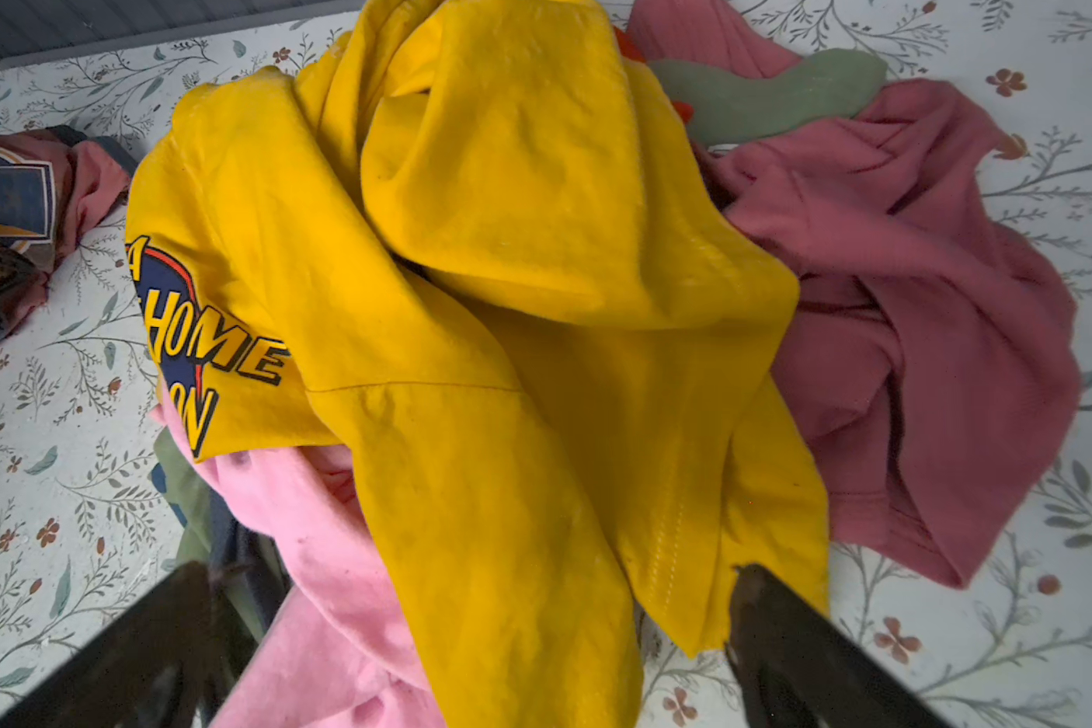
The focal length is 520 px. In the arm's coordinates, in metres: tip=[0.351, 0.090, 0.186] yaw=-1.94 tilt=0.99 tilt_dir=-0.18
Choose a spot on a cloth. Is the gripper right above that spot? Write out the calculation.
Cloth: pixel (454, 280)
Spot straight below the gripper: (543, 595)
Gap right in the image ≈ -0.020 m
Gap up in the image ≈ 0.093 m
Image right, in the arm's axes = (cos(yaw), sin(yaw)) = (cos(-1.94), sin(-1.94)) = (-0.361, -0.933)
Image up, in the arm's axes = (-sin(yaw), cos(yaw)) = (0.933, -0.361)
Move = gap right × image right + gap up × image up = -0.020 × (-0.361, -0.933) + 0.093 × (0.933, -0.361) = (0.094, -0.015) m
Goal = tip + move = (0.351, 0.090) + (0.094, -0.015) = (0.445, 0.075) m
Distance to move = √(0.094² + (-0.015)²) = 0.095 m
Lined up (within 0.02 m)? 0.095 ≥ 0.02, so no
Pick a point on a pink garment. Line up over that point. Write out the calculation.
Pink garment: pixel (926, 371)
Spot straight below the gripper: (543, 595)
Gap right in the image ≈ 0.140 m
Gap up in the image ≈ 0.066 m
Image right, in the arm's axes = (cos(yaw), sin(yaw)) = (cos(-1.94), sin(-1.94)) = (-0.361, -0.933)
Image up, in the arm's axes = (-sin(yaw), cos(yaw)) = (0.933, -0.361)
Move = gap right × image right + gap up × image up = 0.140 × (-0.361, -0.933) + 0.066 × (0.933, -0.361) = (0.011, -0.154) m
Goal = tip + move = (0.351, 0.090) + (0.011, -0.154) = (0.362, -0.064) m
Distance to move = √(0.011² + (-0.154)²) = 0.154 m
Lined up before the move (within 0.02 m)? 0.154 ≥ 0.02, so no
